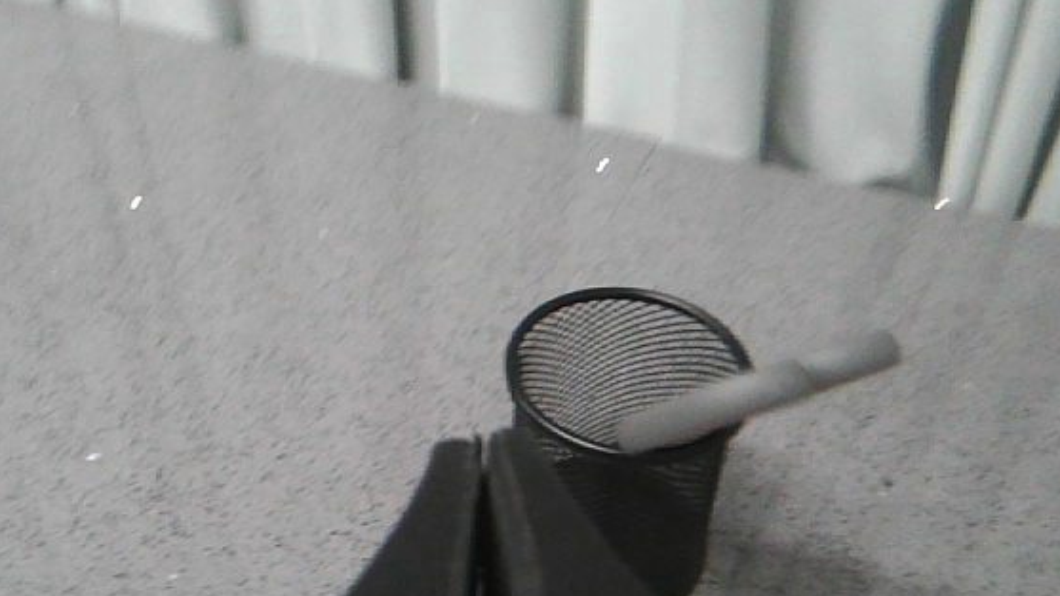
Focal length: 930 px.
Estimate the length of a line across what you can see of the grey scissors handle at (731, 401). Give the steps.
True size ≈ 8.5 cm
Opposite edges: (616, 441), (897, 344)
Apparent size = sqrt((897 - 616)^2 + (441 - 344)^2) = 297 px
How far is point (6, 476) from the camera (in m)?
0.411
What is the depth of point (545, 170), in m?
0.628
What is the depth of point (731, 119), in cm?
64.0
